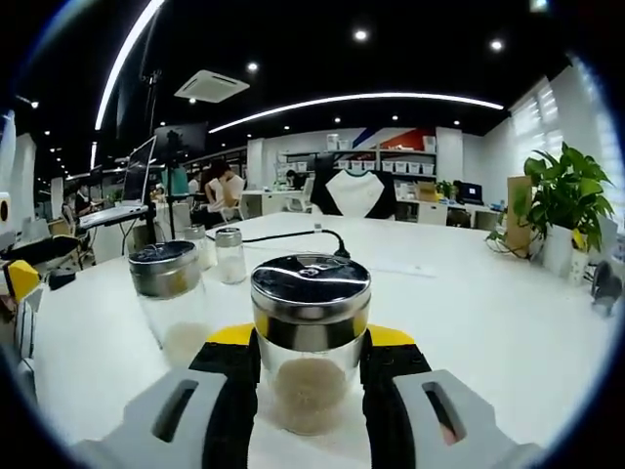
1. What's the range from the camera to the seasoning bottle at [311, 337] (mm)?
approximately 71 mm
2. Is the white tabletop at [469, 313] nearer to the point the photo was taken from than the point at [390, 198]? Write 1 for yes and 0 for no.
1
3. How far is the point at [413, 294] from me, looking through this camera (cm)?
approximately 28.2 cm
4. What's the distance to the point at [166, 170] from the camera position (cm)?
approximately 153.8 cm
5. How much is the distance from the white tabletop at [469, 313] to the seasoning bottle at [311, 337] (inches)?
approximately 10.7 in
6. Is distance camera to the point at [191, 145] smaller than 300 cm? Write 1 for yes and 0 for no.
1
